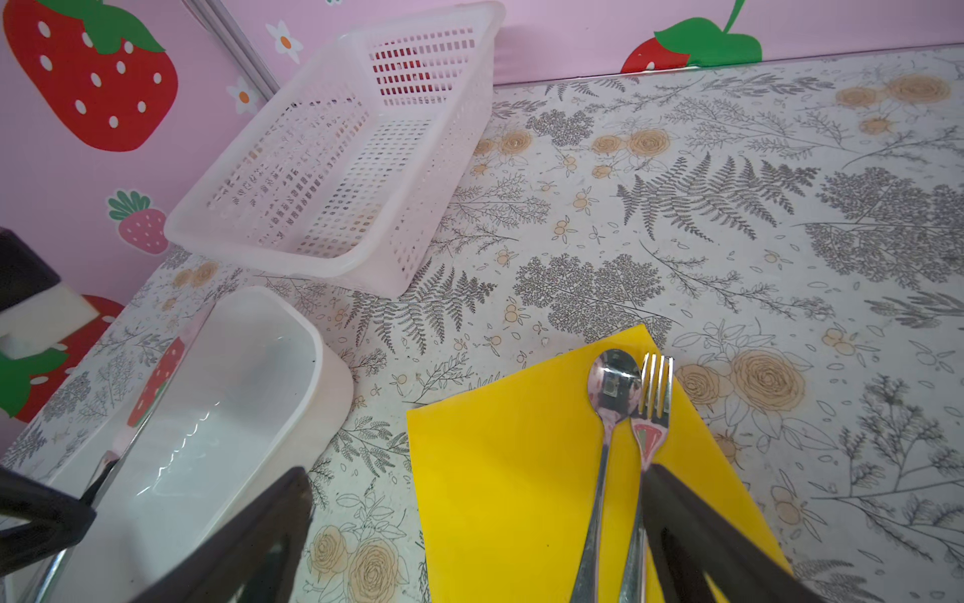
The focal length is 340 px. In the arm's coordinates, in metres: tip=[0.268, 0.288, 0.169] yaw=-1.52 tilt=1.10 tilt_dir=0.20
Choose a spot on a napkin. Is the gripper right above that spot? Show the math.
Napkin: pixel (511, 470)
Going straight down, the gripper lands at: (542, 521)
Offset right in the image ~ -0.018 m
Offset up in the image ~ 0.028 m
Image right, in the arm's axes = (cos(yaw), sin(yaw)) = (cos(-1.52), sin(-1.52)) = (0.051, -0.999)
Image up, in the arm's axes = (-sin(yaw), cos(yaw)) = (0.999, 0.051)
Move = offset right * image right + offset up * image up = -0.018 * (0.051, -0.999) + 0.028 * (0.999, 0.051) = (0.027, 0.019) m
Goal = tip + move = (0.268, 0.288) + (0.027, 0.019) = (0.295, 0.307) m
Distance to move = sqrt(0.027**2 + 0.019**2) = 0.033 m
Lined up (within 0.02 m)? 0.033 >= 0.02, so no
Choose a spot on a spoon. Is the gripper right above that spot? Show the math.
Spoon: pixel (610, 386)
Going straight down, the gripper lands at: (542, 521)
Offset right in the image ~ 0.057 m
Offset up in the image ~ 0.070 m
Image right, in the arm's axes = (cos(yaw), sin(yaw)) = (cos(-1.52), sin(-1.52)) = (0.051, -0.999)
Image up, in the arm's axes = (-sin(yaw), cos(yaw)) = (0.999, 0.051)
Move = offset right * image right + offset up * image up = 0.057 * (0.051, -0.999) + 0.070 * (0.999, 0.051) = (0.073, -0.053) m
Goal = tip + move = (0.268, 0.288) + (0.073, -0.053) = (0.341, 0.235) m
Distance to move = sqrt(0.073**2 + (-0.053)**2) = 0.090 m
Lined up (within 0.02 m)? 0.090 >= 0.02, so no
